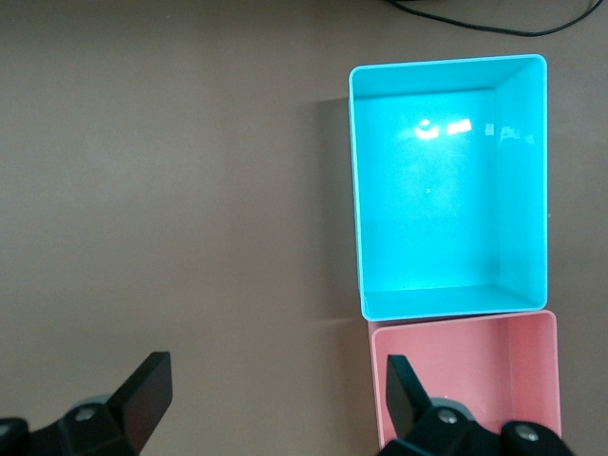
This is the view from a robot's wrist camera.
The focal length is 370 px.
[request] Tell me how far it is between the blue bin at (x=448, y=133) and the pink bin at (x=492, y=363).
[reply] 14.3in.
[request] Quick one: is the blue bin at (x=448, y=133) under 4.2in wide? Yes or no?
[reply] No.
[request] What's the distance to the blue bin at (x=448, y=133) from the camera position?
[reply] 21.6in.
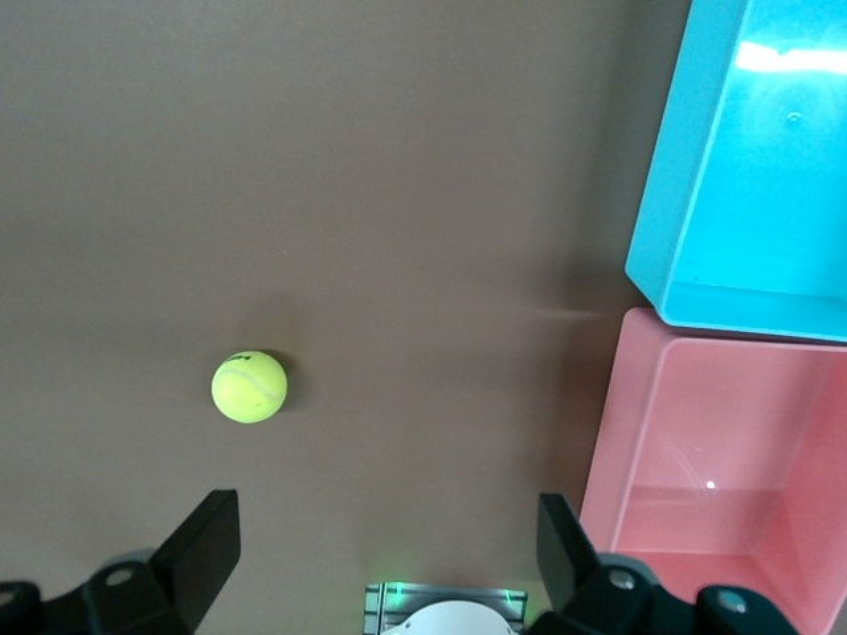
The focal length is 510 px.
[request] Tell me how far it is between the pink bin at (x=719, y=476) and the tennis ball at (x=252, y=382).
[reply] 19.8in.
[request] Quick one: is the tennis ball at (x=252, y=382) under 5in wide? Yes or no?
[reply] Yes.
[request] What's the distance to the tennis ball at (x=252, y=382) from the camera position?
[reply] 18.1in.
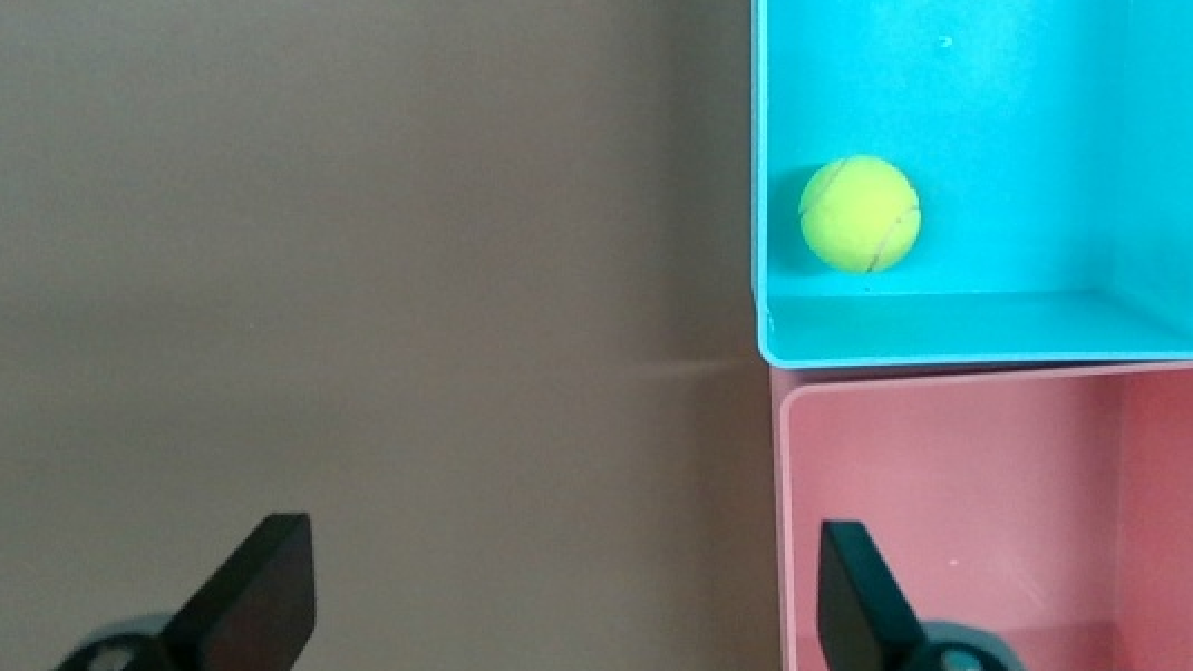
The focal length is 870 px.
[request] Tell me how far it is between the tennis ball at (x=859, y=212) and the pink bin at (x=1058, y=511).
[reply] 9.8in.
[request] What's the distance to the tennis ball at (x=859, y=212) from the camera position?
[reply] 18.2in.
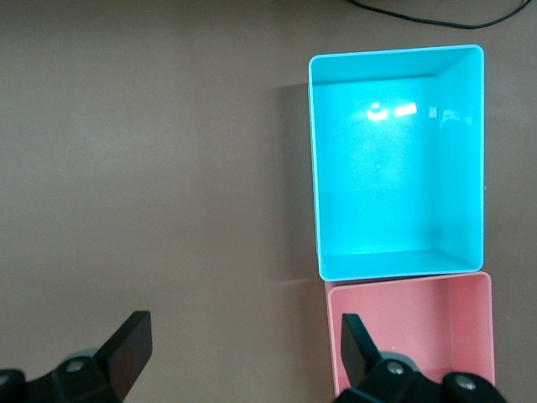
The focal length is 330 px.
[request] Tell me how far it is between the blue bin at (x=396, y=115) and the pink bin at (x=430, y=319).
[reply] 14.2in.
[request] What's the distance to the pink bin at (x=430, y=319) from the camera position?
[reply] 22.5in.
